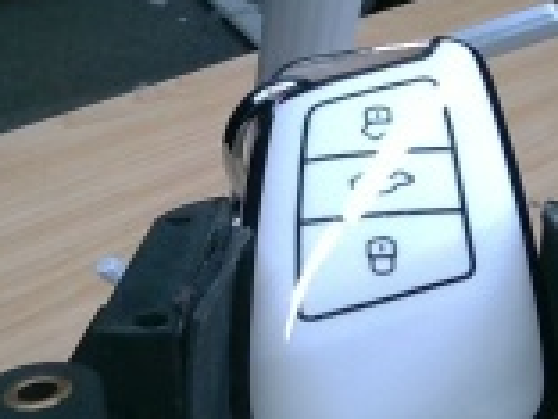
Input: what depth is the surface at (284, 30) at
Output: The camera is 15.7 centimetres from the surface at (284, 30).
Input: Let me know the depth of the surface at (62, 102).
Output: It's 150.8 centimetres away.
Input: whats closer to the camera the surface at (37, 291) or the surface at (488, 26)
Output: The nearer one is the surface at (488, 26).
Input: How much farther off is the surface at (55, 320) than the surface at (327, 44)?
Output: Just about 19.1 centimetres.
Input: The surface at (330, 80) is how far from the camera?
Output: 12.8 centimetres, roughly.
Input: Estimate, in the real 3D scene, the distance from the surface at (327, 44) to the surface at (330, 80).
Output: approx 3.2 centimetres
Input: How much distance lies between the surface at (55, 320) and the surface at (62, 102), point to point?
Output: Estimated: 122.9 centimetres.
